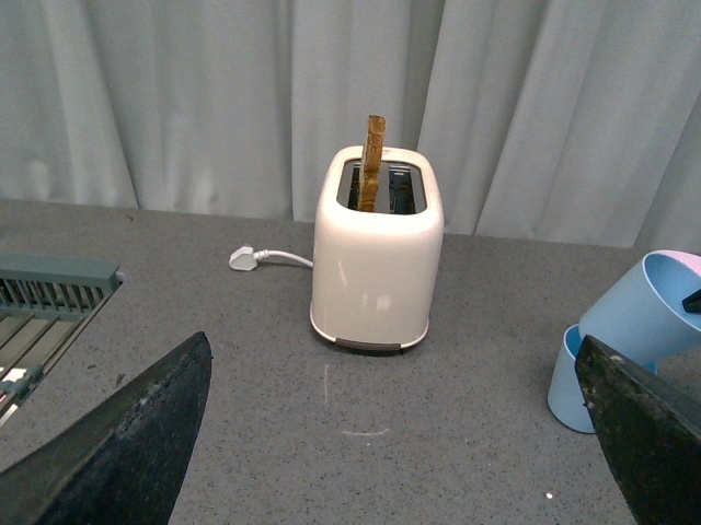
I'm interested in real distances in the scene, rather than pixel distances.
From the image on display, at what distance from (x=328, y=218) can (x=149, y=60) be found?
1.385 feet

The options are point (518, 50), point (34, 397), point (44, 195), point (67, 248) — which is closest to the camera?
point (34, 397)

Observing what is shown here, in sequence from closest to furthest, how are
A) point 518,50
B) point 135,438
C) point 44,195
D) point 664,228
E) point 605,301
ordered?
point 135,438, point 605,301, point 518,50, point 664,228, point 44,195

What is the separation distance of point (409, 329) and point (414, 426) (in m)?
0.10

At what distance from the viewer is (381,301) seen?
17.31 inches

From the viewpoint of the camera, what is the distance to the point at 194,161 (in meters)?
0.71

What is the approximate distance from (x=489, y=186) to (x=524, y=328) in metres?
0.25

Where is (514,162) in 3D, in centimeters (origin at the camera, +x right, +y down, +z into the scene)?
(24.0, -15.6, 63.7)

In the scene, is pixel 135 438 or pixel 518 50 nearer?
pixel 135 438

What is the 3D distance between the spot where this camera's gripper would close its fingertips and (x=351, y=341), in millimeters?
373

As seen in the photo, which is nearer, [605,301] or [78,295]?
[605,301]

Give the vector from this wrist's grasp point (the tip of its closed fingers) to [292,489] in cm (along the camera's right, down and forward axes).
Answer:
(-5.7, 16.1, 25.2)

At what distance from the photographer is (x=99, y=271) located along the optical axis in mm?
587

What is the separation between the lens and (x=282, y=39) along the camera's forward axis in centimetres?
60.4

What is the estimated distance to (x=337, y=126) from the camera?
64.7cm

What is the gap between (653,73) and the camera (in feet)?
1.87

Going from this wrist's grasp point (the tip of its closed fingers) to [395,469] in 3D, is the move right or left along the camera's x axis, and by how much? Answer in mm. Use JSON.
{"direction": "right", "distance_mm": 29}

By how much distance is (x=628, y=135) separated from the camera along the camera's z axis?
61.1 centimetres

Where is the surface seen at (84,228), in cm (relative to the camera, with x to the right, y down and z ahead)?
(-42.3, -6.5, 69.3)

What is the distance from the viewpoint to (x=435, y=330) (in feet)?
1.73

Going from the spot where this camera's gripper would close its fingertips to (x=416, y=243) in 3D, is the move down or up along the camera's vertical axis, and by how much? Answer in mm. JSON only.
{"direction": "up", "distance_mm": 42}

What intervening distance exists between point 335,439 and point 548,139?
1.635 ft

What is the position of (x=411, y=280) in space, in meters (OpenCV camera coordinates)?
(0.060, 0.011, 0.429)

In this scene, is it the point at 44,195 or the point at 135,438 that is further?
the point at 44,195

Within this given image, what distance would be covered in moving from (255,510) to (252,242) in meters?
0.42

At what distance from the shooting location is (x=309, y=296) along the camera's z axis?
1.863ft

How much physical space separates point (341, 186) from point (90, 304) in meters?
0.41
